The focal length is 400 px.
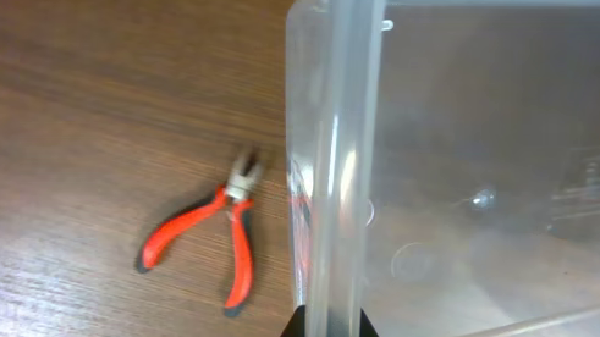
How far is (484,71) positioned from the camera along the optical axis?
0.818 ft

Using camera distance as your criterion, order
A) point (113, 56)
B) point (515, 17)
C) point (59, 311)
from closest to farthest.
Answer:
1. point (515, 17)
2. point (113, 56)
3. point (59, 311)

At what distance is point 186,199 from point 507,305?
9.21 inches

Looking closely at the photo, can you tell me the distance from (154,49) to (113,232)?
0.127m

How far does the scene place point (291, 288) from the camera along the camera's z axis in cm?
27.4

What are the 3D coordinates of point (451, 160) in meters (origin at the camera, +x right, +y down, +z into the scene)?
(0.101, -0.005, 0.257)

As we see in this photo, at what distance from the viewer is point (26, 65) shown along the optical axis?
27.5cm

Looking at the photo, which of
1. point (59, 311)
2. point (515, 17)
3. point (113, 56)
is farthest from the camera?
point (59, 311)

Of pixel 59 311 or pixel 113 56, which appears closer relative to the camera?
pixel 113 56

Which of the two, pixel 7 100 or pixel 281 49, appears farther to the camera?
pixel 7 100

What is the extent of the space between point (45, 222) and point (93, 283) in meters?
0.053

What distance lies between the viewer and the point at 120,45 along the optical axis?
26.8cm

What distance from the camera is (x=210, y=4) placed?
25.9 cm

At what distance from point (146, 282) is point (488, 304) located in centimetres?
24.0

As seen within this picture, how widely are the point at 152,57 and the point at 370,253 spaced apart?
7.61 inches

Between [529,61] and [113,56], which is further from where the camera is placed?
[113,56]

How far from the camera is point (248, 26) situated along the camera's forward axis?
0.259 metres

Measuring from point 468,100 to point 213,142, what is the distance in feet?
0.556

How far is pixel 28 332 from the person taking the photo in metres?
0.296

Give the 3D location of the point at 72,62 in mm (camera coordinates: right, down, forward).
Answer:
(-146, -68, 272)

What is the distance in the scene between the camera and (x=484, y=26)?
0.246 m

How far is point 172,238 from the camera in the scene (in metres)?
0.278

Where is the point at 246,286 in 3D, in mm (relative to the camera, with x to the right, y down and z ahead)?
(-36, 80, 270)
